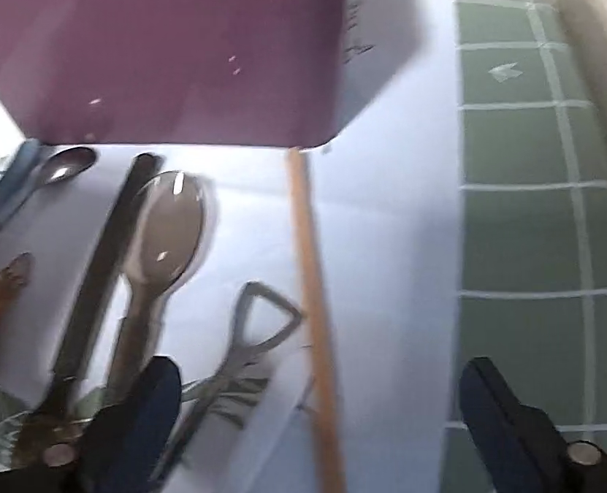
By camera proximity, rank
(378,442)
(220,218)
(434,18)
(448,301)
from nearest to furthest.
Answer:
1. (378,442)
2. (448,301)
3. (220,218)
4. (434,18)

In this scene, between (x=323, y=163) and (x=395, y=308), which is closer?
(x=395, y=308)

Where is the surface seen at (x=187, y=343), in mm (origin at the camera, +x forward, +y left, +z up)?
(153, 41, -34)

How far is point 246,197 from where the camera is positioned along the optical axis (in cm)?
18.4

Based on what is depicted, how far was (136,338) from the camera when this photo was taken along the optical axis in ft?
0.506

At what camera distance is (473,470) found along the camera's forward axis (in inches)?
4.82

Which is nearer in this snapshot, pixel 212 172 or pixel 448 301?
pixel 448 301

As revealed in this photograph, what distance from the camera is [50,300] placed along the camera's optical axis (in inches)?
6.46

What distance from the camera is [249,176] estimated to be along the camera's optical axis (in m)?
0.190

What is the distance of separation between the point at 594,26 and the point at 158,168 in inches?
9.43

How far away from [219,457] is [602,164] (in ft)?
0.613

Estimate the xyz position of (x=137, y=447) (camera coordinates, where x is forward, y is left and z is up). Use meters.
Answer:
(0.079, 0.033, -0.040)

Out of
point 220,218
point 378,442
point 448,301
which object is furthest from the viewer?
point 220,218

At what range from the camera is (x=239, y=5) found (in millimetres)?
136

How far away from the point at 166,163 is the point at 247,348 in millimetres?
96

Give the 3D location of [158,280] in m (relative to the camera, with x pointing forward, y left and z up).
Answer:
(0.165, 0.056, -0.013)

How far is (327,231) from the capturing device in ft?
0.569

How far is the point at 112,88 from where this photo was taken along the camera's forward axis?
0.566ft

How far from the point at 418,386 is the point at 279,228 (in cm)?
7.9

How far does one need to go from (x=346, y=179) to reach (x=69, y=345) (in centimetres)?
13.1

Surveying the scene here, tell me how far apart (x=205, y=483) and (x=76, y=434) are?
0.168 feet

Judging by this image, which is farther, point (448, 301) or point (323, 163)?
point (323, 163)

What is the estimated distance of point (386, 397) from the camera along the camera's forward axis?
0.139 metres
